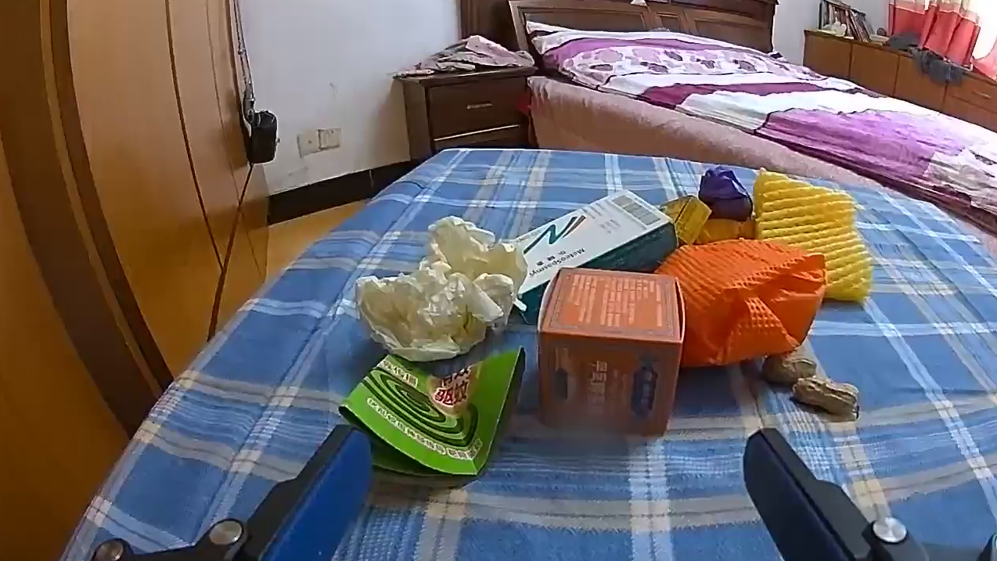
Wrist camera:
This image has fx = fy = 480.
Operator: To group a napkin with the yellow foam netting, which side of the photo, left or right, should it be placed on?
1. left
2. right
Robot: 2. right
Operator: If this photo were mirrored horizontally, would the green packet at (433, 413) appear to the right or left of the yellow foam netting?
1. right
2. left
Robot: 1. right
